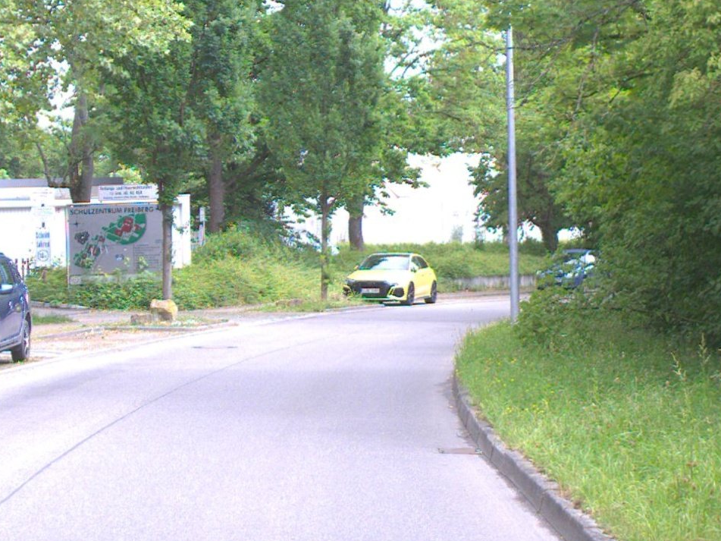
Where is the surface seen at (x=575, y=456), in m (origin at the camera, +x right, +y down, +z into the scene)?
(1.36, 1.18, 16.63)

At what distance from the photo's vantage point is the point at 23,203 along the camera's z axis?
76653mm

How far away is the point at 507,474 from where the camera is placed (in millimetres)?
18661

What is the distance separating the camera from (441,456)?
2023 centimetres

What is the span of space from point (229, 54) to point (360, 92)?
15049 mm

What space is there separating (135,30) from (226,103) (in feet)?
19.8

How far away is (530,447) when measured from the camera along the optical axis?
1919 centimetres

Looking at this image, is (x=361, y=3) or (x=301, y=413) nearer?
(x=301, y=413)

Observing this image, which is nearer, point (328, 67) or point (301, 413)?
point (301, 413)

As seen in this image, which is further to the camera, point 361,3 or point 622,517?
point 361,3

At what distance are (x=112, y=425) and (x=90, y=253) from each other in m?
54.2

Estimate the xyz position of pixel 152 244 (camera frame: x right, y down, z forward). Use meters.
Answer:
(-5.24, -0.65, 65.12)

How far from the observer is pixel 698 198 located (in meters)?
30.8

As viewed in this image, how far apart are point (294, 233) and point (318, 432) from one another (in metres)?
56.2

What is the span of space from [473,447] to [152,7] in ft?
85.3

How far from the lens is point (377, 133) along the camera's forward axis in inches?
2599

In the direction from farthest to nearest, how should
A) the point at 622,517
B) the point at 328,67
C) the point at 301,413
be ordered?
the point at 328,67 > the point at 301,413 > the point at 622,517

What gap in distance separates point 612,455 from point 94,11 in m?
31.8

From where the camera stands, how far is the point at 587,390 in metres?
22.4

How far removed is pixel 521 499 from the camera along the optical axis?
16.7 meters

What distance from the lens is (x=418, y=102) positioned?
80151 millimetres

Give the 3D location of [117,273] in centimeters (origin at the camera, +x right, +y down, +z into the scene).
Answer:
(-613, 7, 6525)

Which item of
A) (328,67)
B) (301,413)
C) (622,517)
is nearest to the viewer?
(622,517)
